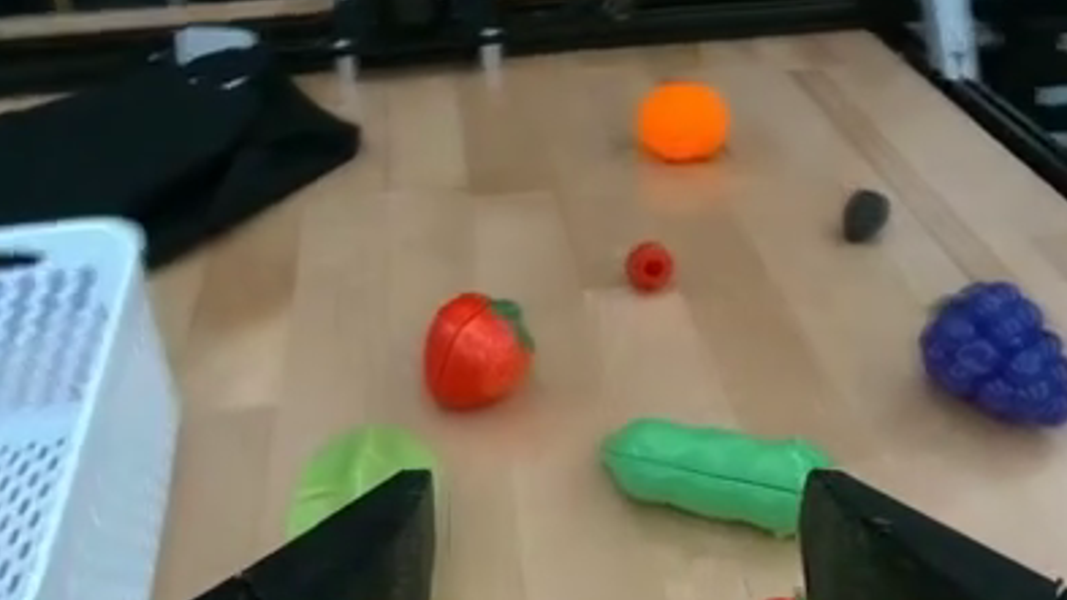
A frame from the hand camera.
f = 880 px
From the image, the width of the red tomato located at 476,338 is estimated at 4.2 centimetres.
